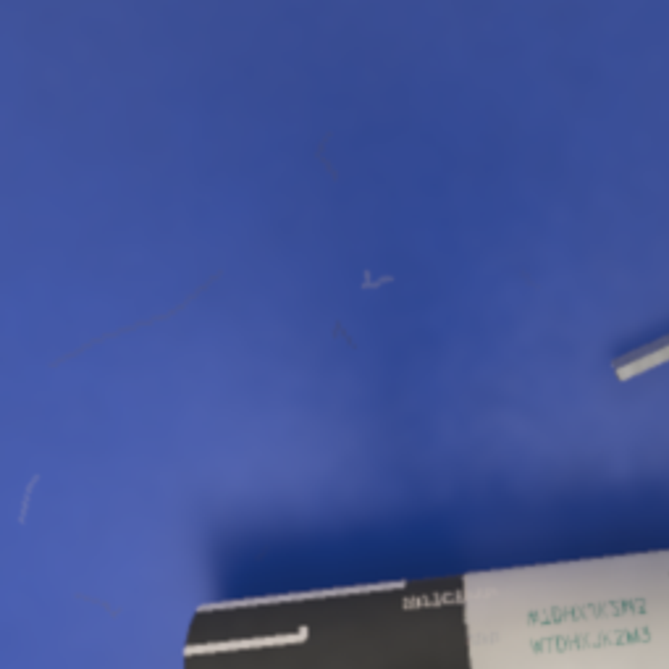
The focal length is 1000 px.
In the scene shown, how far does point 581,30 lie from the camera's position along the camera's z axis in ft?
0.337

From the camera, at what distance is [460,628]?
0.369 ft

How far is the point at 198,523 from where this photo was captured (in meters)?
0.128

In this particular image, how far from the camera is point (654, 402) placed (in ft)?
0.380

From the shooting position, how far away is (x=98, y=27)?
0.108 meters

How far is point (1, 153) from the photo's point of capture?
0.374ft

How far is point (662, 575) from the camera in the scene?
0.365ft

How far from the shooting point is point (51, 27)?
10.9 cm
